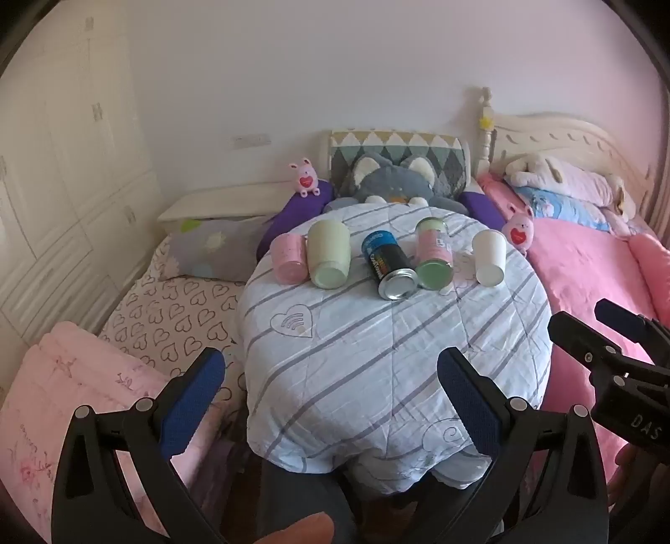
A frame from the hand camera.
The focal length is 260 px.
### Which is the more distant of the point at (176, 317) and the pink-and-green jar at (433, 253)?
point at (176, 317)

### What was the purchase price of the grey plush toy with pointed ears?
The price of the plush toy cannot be determined from the photo.

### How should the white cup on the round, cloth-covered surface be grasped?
It should be gripped gently around its sides and kept upright while being lifted straight up.

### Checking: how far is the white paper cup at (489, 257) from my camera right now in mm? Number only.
371

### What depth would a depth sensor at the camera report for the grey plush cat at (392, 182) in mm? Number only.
1016

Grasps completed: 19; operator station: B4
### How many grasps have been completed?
A total of 19 grasps have been completed.

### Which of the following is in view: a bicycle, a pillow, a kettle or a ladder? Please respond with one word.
Pillow

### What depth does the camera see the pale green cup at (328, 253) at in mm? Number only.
401

